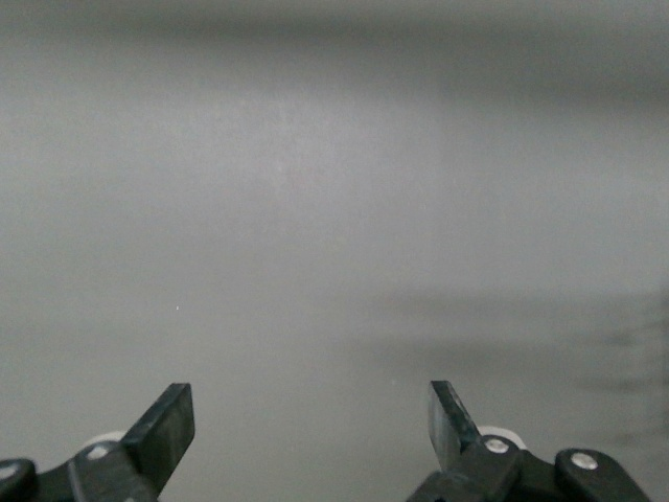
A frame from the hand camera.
Prompt: How far away does the spot at pixel [98, 178] sit from the point where this was shot? (in centimeters)
Response: ~57.0 cm

Prompt: Please tell me the depth of the spot at pixel [82, 346] as seen from the camera. (in centimeters)
Response: ~60.6 cm

Prompt: Is the spot at pixel [644, 259] less than 20 cm out from the lens? (Y/N)
Response: N

Prompt: The spot at pixel [438, 251] and the spot at pixel [644, 259]: distance? (in centimeters)
Response: ~26.6 cm

Prompt: Along the viewing direction, how far away is the spot at pixel [652, 133]? (in centimeters)
Response: ~50.2 cm

Prompt: Not the pixel distance, the real one: how far is the spot at pixel [82, 346] from the spot at pixel [230, 266]? (in centimeters)
Response: ~26.7 cm

Prompt: The spot at pixel [438, 251] closer than 80 cm to the lens? (Y/N)
Response: Y

Prompt: how far away is the spot at pixel [230, 266] from the camera in this shot
(in centimeters)
Response: ~57.1 cm

